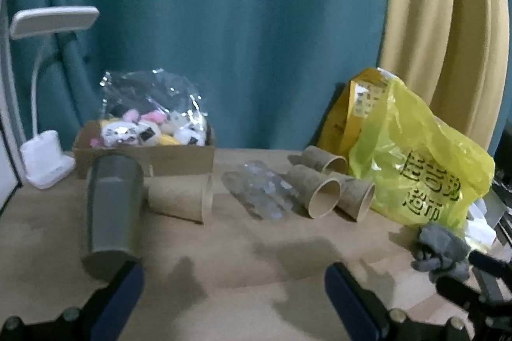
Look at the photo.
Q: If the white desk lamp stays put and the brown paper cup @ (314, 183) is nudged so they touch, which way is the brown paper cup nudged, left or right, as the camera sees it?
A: left
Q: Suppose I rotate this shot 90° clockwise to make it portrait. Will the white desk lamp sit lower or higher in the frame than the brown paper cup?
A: higher
